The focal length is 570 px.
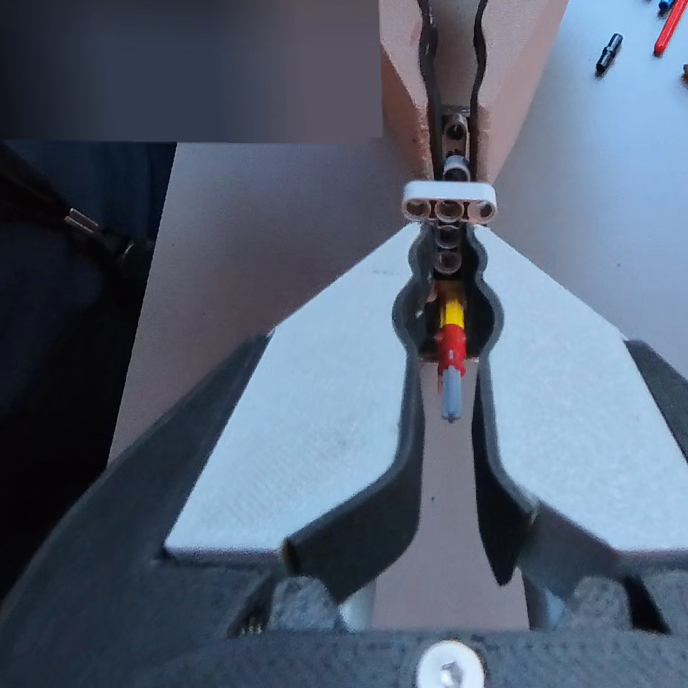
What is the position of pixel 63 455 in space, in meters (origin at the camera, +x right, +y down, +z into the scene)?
(-0.152, 0.059, 0.372)

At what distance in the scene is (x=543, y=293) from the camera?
0.334ft

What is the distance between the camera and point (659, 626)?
0.06m

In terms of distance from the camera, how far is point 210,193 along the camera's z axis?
11.19 inches

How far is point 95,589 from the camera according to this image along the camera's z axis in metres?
0.07

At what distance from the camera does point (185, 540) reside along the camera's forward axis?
7.2 cm

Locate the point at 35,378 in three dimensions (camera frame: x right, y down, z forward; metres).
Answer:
(-0.151, 0.014, 0.332)

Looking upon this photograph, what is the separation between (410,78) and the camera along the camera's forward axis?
13.7 centimetres

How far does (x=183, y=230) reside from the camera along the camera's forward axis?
0.29 metres

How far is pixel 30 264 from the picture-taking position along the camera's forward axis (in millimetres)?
321

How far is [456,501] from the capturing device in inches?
8.70

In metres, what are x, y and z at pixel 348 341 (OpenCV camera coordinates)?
(0.002, -0.001, 0.097)

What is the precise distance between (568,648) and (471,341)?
104mm
